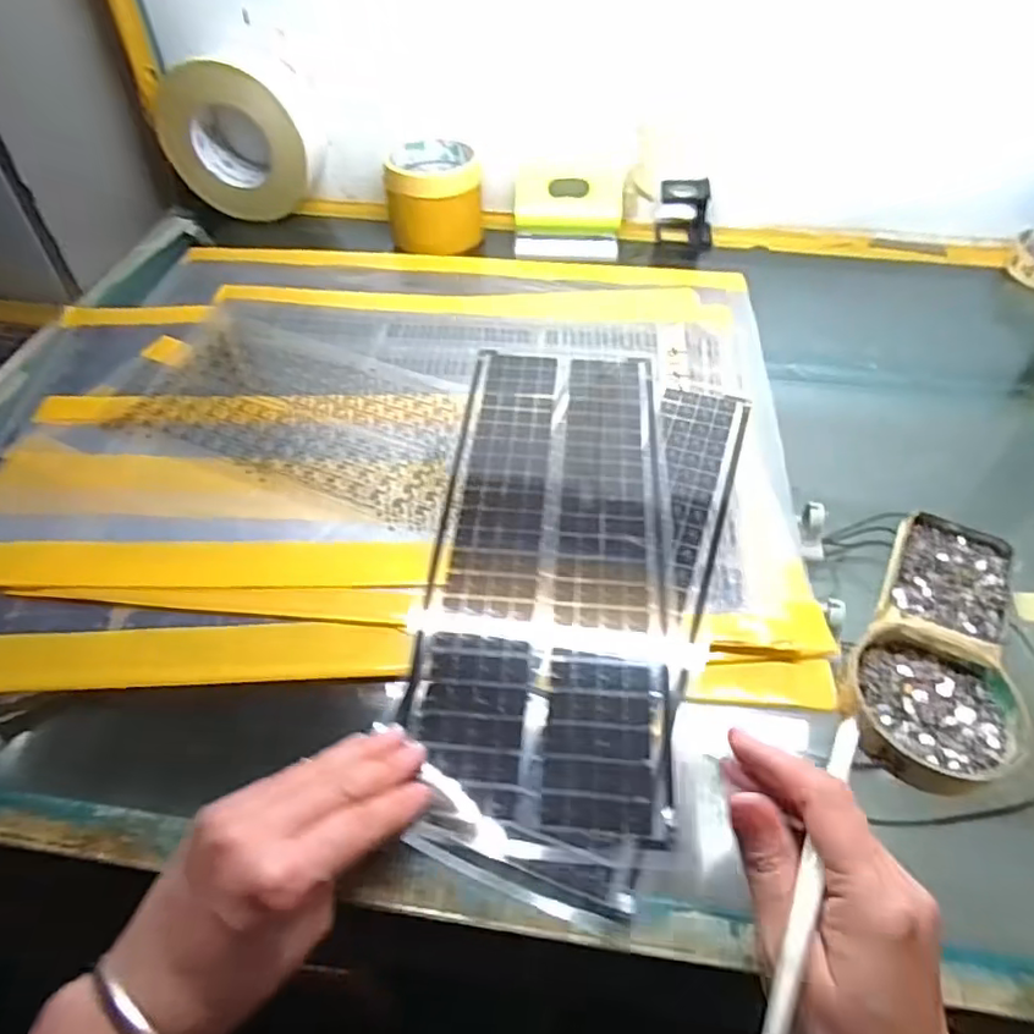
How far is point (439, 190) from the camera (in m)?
0.633
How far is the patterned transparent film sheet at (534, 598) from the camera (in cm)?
43.3
